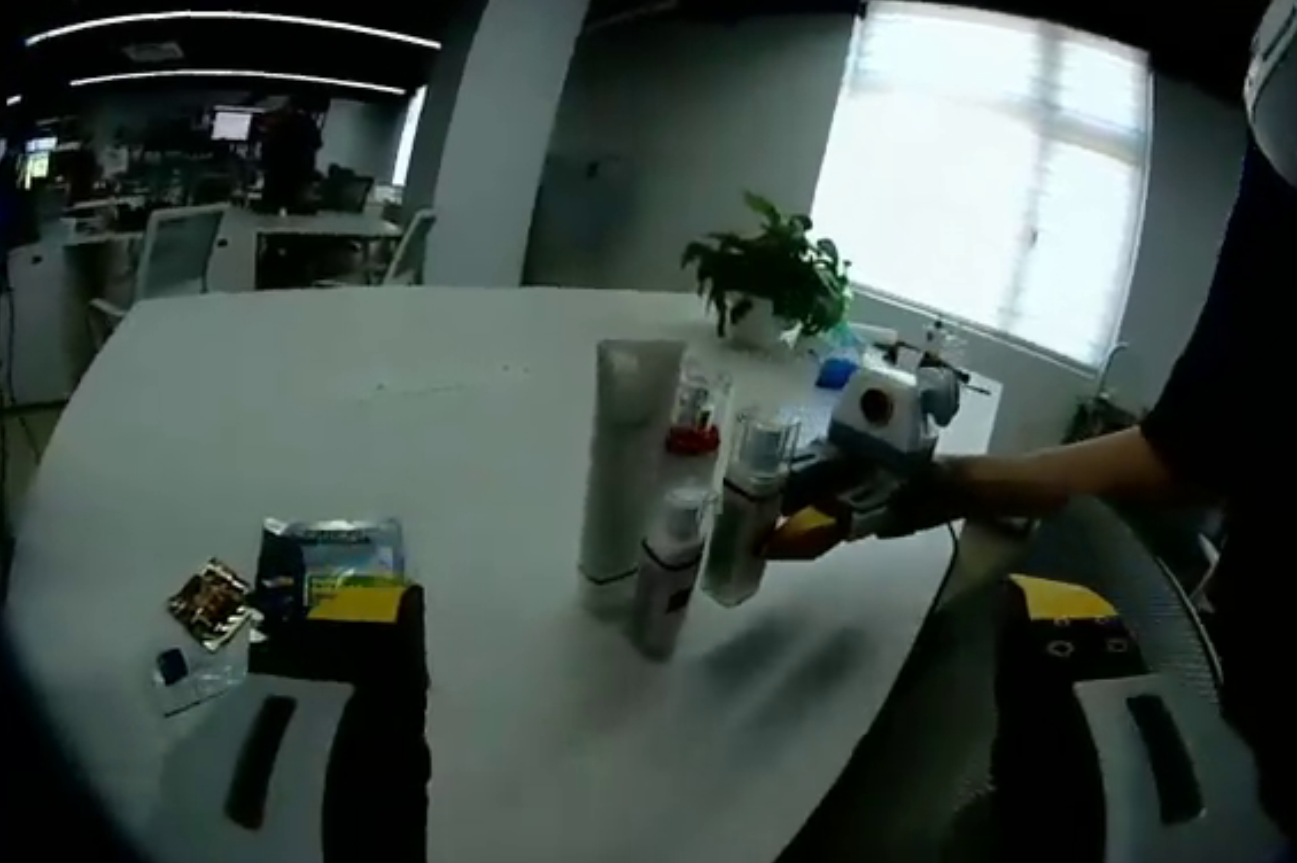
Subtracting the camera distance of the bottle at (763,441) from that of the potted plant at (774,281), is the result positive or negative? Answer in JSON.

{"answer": "positive"}

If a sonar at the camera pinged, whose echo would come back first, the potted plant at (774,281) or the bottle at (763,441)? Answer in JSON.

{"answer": "the bottle"}

